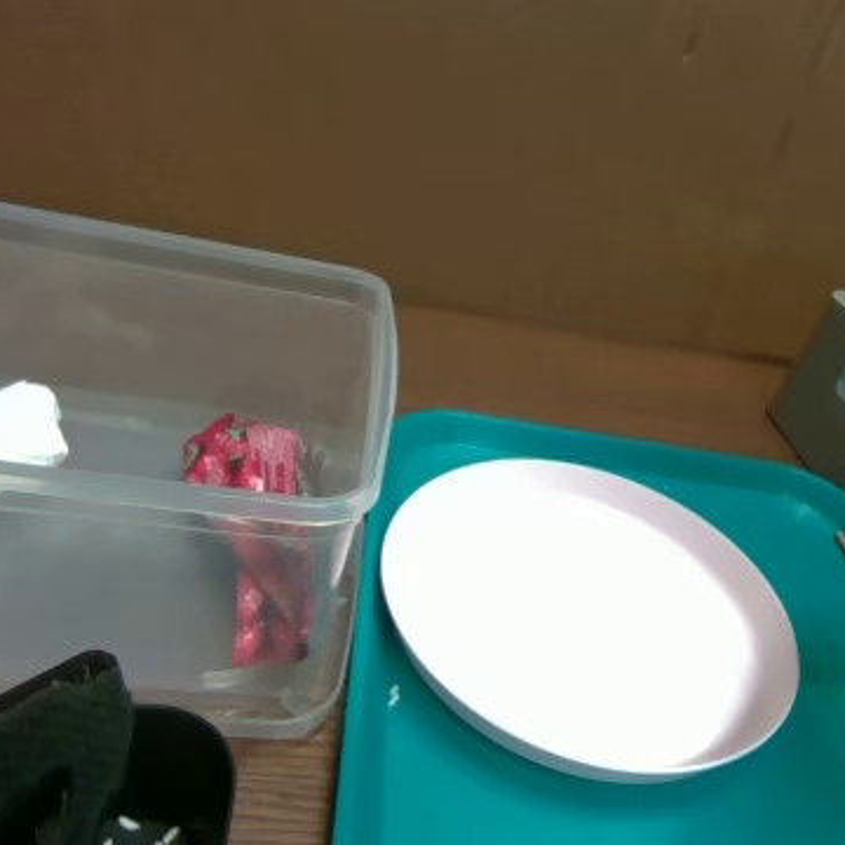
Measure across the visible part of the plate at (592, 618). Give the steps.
True span ≈ 18.1 cm
Edges: (383, 546), (792, 699)
Span in the image = √((792 − 383)² + (699 − 546)²) = 437 px
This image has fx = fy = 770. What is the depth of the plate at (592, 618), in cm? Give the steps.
Distance = focal length × true span ÷ span in the image = 770 × 18.1 ÷ 437 = 31.9 cm
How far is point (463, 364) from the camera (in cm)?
54.0
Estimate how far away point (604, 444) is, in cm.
46.3
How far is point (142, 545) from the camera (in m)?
0.22
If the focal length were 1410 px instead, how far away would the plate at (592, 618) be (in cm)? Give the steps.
Distance = focal length × true span ÷ span in the image = 1410 × 18.1 ÷ 437 = 58.4 cm
